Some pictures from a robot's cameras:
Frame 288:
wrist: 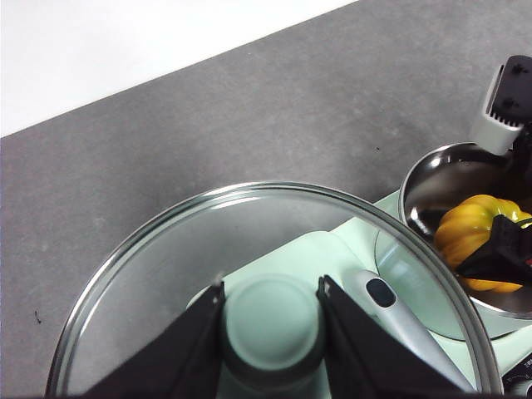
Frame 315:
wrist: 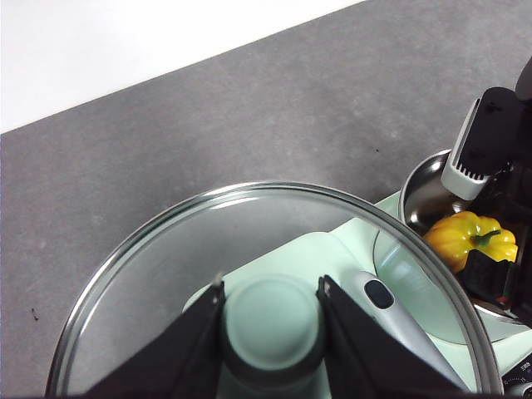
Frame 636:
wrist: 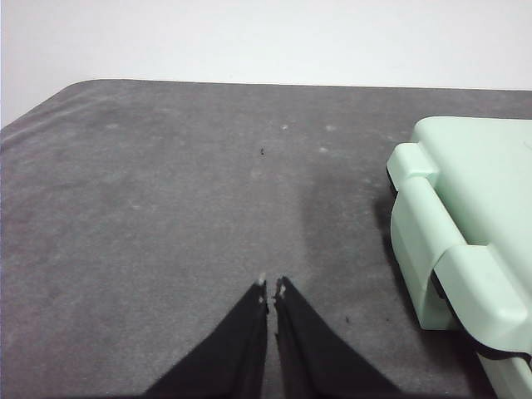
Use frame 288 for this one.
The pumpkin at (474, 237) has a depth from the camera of 30.3 centimeters.
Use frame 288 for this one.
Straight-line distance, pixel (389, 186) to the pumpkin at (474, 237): 19.0 centimeters.
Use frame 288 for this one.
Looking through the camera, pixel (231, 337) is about 9.7 centimeters away.
